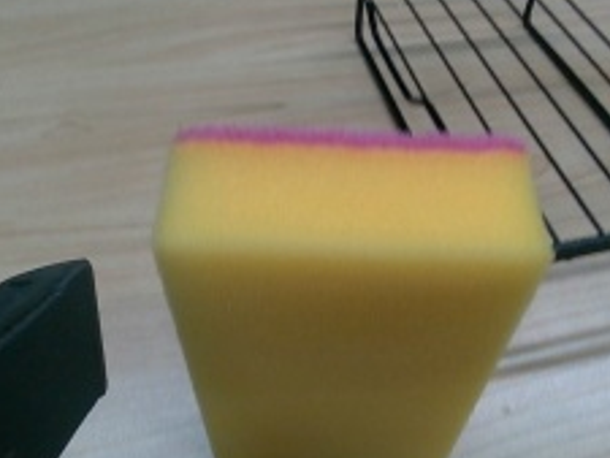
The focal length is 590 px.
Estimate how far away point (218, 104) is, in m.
0.290
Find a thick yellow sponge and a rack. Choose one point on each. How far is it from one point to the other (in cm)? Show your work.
Thick yellow sponge: pixel (353, 245), depth ≈ 9.6 cm
Rack: pixel (497, 60), depth ≈ 32.8 cm
Gap across the image ≈ 13.7 cm
Depth gap = 32.8 - 9.6 = 23.2 cm
Total distance = √(gap across the image² + depth gap²) = √(13.7² + 23.2²) = 26.9 cm
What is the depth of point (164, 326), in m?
0.210
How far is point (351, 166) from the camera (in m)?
0.103
